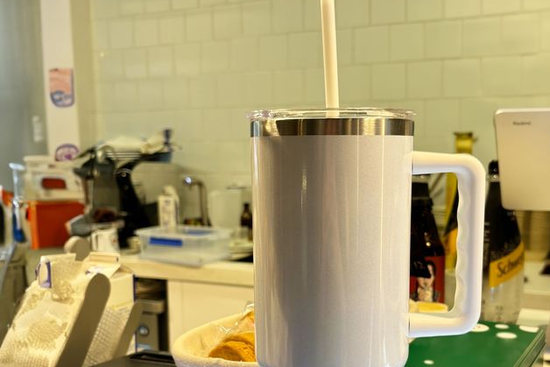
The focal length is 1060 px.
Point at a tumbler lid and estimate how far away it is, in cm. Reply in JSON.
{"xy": [332, 122], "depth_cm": 65.9}
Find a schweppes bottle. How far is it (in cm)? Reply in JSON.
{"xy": [502, 257], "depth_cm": 126.9}
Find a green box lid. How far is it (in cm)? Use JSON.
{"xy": [473, 360], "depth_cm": 83.2}
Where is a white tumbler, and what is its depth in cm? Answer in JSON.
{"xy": [343, 298], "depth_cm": 67.5}
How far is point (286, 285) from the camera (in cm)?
68.2
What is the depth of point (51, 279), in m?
1.071
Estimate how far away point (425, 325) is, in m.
0.735
